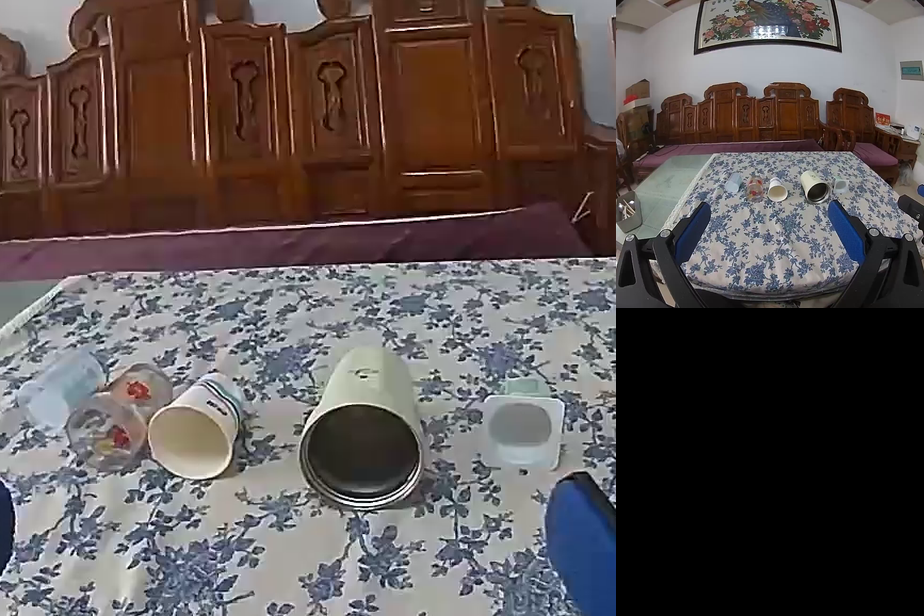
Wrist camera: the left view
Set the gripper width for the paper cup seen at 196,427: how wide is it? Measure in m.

0.090 m

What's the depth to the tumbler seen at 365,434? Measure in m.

0.500 m

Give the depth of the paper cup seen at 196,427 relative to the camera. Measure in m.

0.530 m

